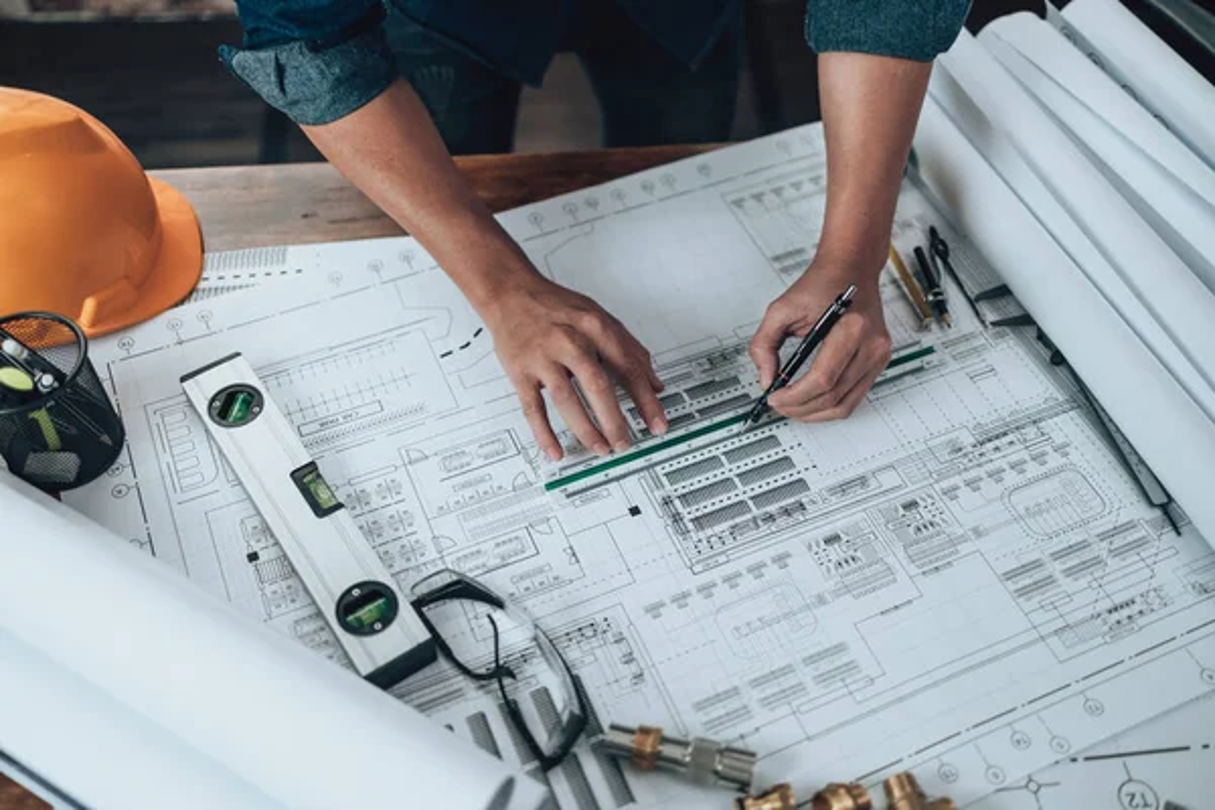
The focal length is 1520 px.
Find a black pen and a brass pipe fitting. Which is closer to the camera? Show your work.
Black pen: at (802, 353), depth ≈ 110.6 cm
Brass pipe fitting: at (683, 756), depth ≈ 95.4 cm
Comparison: 95.4 < 110.6
Answer: brass pipe fitting
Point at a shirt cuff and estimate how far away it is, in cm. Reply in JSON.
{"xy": [316, 75], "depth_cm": 109.7}
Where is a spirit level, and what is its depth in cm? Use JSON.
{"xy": [308, 525], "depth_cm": 104.9}
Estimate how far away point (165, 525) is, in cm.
106.3
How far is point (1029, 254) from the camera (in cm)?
114.7
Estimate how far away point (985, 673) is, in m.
1.01
